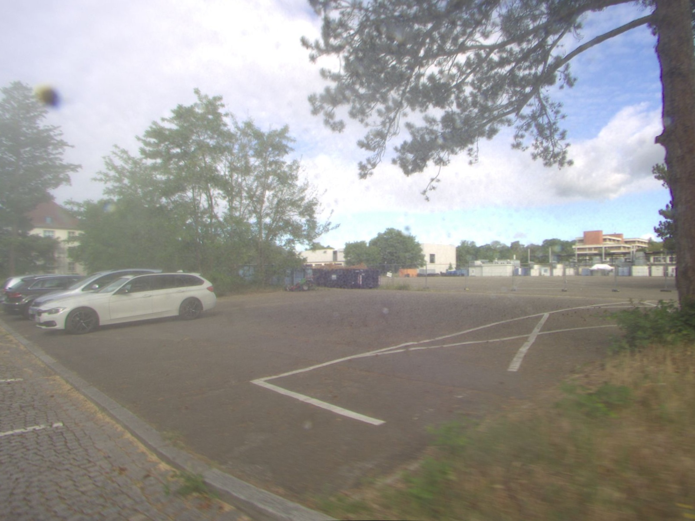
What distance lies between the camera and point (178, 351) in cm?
827

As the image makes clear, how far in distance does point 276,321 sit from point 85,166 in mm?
77097

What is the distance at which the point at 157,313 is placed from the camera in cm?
1255

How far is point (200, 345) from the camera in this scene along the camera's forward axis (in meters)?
8.90

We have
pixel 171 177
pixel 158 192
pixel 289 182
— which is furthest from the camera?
pixel 289 182

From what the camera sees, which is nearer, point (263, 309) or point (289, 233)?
point (263, 309)

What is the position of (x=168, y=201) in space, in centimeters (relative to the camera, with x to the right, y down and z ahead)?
(-944, -300, 2321)

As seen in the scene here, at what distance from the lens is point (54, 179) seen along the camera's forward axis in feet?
220

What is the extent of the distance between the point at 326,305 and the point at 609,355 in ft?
35.8

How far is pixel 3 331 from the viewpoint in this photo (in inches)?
502

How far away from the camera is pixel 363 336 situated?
9325mm

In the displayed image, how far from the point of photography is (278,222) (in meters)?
27.2

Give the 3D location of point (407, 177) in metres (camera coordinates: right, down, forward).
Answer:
(1.53, -2.02, 10.75)

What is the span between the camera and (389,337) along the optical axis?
8.96 metres

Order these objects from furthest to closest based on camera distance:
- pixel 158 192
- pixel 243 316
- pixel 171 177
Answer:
pixel 171 177
pixel 158 192
pixel 243 316

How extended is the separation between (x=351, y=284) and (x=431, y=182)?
79.2 ft

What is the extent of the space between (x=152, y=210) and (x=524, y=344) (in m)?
19.5

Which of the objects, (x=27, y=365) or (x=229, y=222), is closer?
(x=27, y=365)

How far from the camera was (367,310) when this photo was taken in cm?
1400

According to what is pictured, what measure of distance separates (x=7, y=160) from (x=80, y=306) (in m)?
76.1

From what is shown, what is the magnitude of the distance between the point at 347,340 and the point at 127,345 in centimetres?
457

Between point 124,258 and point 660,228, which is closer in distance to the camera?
point 124,258

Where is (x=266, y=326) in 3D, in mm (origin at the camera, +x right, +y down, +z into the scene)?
(-2094, 1661, 11253)
